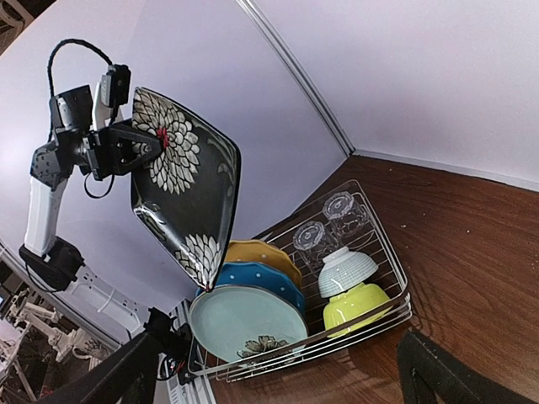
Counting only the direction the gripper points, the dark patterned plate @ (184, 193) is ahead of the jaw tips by 221 mm.
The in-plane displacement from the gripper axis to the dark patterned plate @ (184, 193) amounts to 101 mm left and 29 mm down.
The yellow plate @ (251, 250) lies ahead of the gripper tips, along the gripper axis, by 363 mm.
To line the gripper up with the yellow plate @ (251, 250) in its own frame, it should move 42 mm left and 196 mm down.
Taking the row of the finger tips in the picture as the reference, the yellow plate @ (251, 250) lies above it.
